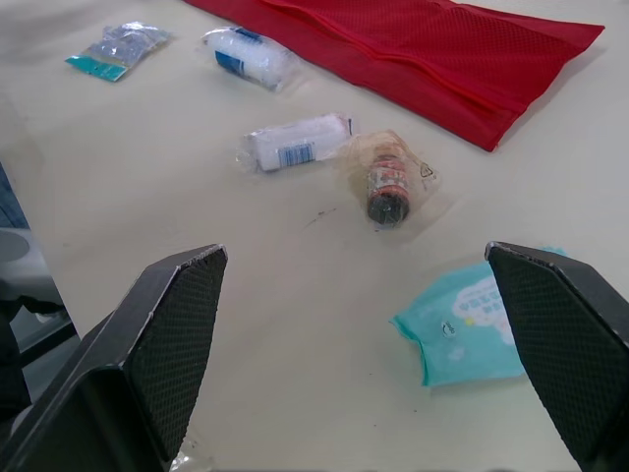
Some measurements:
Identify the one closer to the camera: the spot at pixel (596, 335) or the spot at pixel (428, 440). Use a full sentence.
Depth-wise, of the spot at pixel (596, 335) and the spot at pixel (428, 440), the nearer is the spot at pixel (596, 335).
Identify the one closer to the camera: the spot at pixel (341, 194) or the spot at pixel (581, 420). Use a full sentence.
Depth-wise, of the spot at pixel (341, 194) and the spot at pixel (581, 420), the nearer is the spot at pixel (581, 420).
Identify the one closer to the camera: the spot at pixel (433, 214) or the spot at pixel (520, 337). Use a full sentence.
Depth-wise, of the spot at pixel (433, 214) and the spot at pixel (520, 337), the nearer is the spot at pixel (520, 337).
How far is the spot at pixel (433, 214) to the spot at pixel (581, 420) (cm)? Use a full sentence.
The Euclidean distance from the spot at pixel (433, 214) to the spot at pixel (581, 420) measures 18.6 centimeters.
